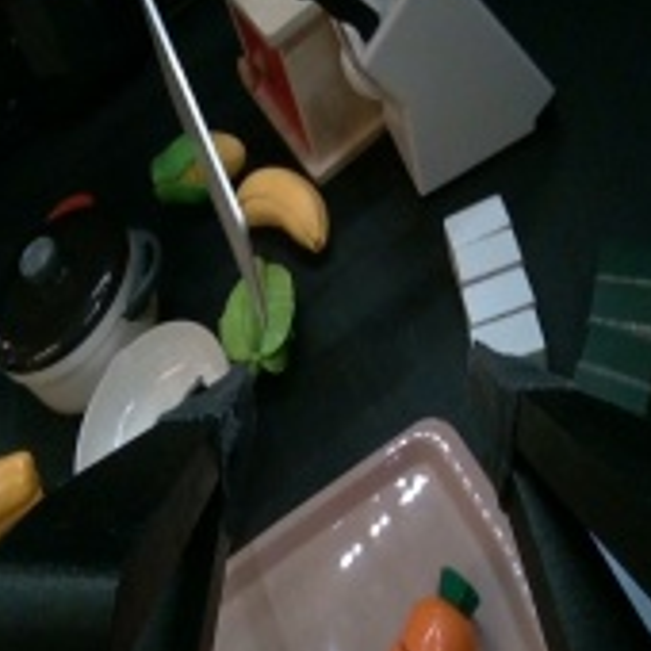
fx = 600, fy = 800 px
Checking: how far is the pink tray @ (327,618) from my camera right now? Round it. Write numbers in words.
Thirteen inches
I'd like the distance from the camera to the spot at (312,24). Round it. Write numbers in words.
Sixteen inches
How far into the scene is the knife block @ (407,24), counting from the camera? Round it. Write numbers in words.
Fourteen inches
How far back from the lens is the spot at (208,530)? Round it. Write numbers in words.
Five inches
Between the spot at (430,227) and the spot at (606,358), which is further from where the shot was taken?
The spot at (430,227)
